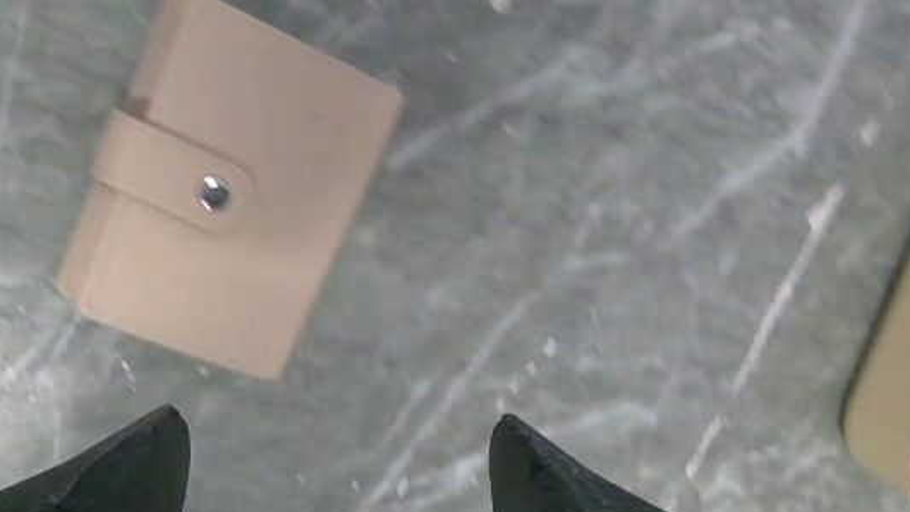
Relative to my fingers, the shiny metal snap is on my left.
Only counting the approach direction, the card holder at 249,128 is forward of the fingertip plane by 4.4 inches.
In the left-right direction, the card holder at 249,128 is displaced from the claw by 1.2 inches to the left.
In the gripper's forward direction, the gap from the tips to the shiny metal snap measures 3.8 inches.
